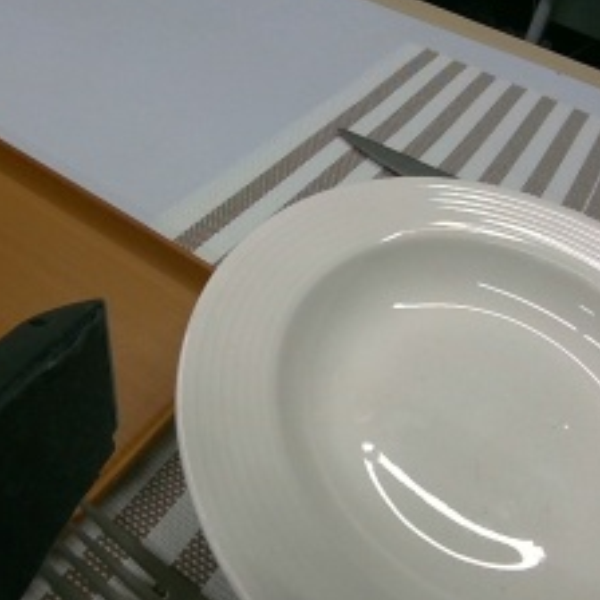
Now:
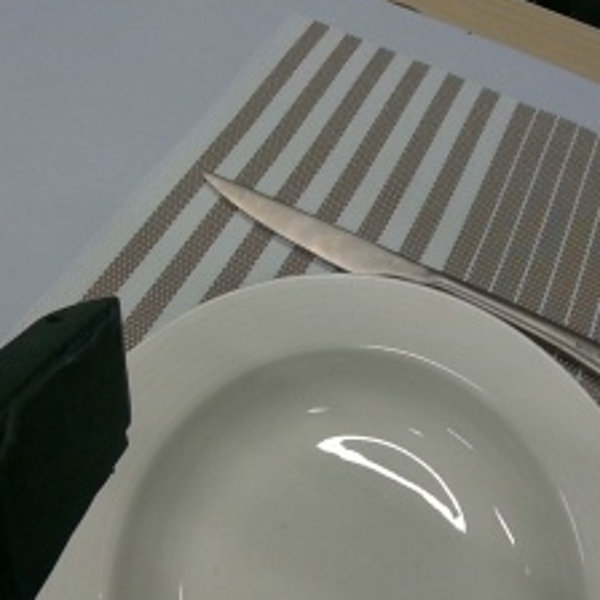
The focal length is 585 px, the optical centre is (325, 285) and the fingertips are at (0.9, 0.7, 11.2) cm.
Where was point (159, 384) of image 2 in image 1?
[292, 251]
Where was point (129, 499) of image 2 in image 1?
[280, 340]
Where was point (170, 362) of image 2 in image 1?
[299, 235]
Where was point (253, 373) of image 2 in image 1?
[376, 251]
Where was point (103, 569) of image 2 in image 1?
[267, 389]
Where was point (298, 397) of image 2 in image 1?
[420, 273]
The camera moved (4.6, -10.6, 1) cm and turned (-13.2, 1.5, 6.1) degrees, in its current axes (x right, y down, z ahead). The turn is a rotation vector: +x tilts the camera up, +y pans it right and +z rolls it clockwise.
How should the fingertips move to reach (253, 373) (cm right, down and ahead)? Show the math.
Same point in image 1: (376, 251)
Lens distortion: small
Corrected for the turn = (376, 251) rotated by (13.2, -1.5, -6.1) degrees = (351, 107)
Parallax in y = 107 − 373 = -266 px
Pixels from centre = 107 − 285 = -178 px
Depth = (focal length × move down − pixels from centre × move ahead) ÷ parallax = (585 × (-10.6) − (-178) × 1) ÷ (-266) = (-6201 − (-178)) ÷ (-266) = -6023 ÷ (-266) = 22.6 cm
Right of the camera = (x − centre x) × depth ÷ focal length = (253 − 325) × 22.6 ÷ 585 = -2.8 cm
Down from the camera = (y − centre y) × depth ÷ focal length = (373 − 285) × 22.6 ÷ 585 = 3.4 cm
Offset = (right, down, depth) − fingertips = (-2.8, 3.4, 22.6) − (0.9, 0.7, 11.2) = (-3.7, 2.7, 11.4) cm
If I closed now, would that point be between the fingertips? no
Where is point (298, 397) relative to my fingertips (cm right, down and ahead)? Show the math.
Same point in image 1: (420, 273)
Lens distortion: small
Corrected for the turn = (420, 273) rotated by (13.2, -1.5, -6.1) degrees = (398, 126)
Parallax in y = 126 − 397 = -271 px
Pixels from centre = 126 − 285 = -159 px
Depth = (focal length × move down − pixels from centre × move ahead) ÷ parallax = (585 × (-10.6) − (-159) × 1) ÷ (-271) = (-6201 − (-159)) ÷ (-271) = -6042 ÷ (-271) = 22.3 cm
Right of the camera = (x − centre x) × depth ÷ focal length = (298 − 325) × 22.3 ÷ 585 = -1.0 cm
Down from the camera = (y − centre y) × depth ÷ focal length = (397 − 285) × 22.3 ÷ 585 = 4.3 cm
Offset = (right, down, depth) − fingertips = (-1.0, 4.3, 22.3) − (0.9, 0.7, 11.2) = (-1.9, 3.6, 11.1) cm
If I closed now, would that point be between the fingertips? no
